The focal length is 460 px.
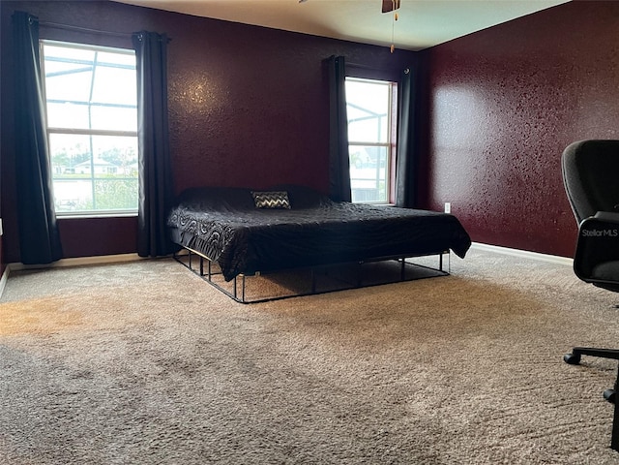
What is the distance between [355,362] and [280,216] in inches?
77.5

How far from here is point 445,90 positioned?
5.61 metres

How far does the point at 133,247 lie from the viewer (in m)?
4.53

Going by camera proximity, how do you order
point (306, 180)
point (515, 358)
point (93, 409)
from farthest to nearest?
1. point (306, 180)
2. point (515, 358)
3. point (93, 409)

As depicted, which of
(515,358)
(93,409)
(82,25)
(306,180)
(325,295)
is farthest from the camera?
(306,180)

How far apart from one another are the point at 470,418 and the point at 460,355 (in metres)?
0.59

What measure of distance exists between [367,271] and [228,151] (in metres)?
2.01

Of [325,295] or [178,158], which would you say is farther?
[178,158]

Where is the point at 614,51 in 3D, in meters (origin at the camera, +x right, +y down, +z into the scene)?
(2.61, -1.54, 3.94)

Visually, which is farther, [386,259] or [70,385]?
[386,259]

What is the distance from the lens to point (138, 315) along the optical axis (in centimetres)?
276

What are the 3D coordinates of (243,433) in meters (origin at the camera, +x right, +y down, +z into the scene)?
(-0.22, 0.65, 1.50)

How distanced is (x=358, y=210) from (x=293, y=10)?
204 centimetres

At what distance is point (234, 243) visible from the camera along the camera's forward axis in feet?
9.54

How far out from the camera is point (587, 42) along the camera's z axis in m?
4.13

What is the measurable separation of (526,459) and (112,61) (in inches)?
182

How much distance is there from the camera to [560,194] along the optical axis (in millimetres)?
4441

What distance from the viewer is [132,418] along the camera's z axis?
1.58 metres

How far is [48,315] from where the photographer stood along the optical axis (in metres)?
2.74

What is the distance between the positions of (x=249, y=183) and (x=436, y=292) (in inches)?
99.1

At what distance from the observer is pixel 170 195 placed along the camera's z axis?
4.53 metres

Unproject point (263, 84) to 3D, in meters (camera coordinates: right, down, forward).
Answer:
(-0.50, -1.60, 5.01)

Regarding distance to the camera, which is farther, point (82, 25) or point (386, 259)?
point (82, 25)
